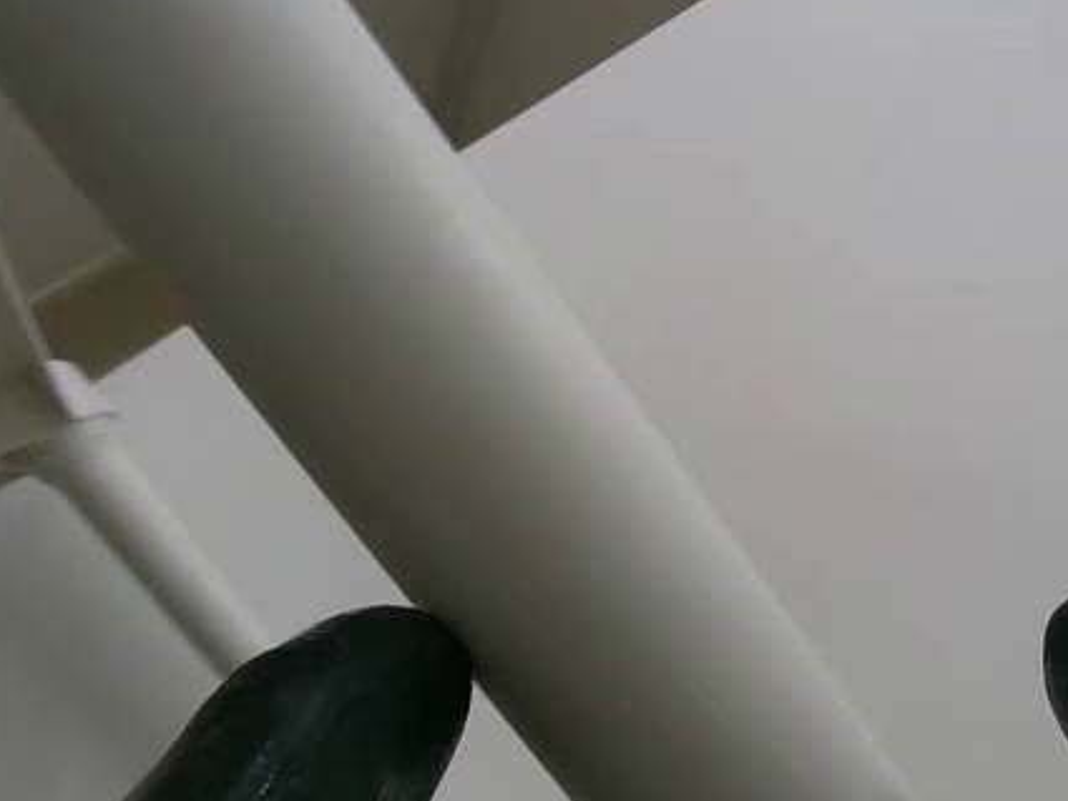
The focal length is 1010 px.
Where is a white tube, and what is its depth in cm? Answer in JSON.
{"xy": [204, 81], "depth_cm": 7.6}
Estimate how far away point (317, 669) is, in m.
0.08
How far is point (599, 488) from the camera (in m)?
0.09
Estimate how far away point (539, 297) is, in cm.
9.1
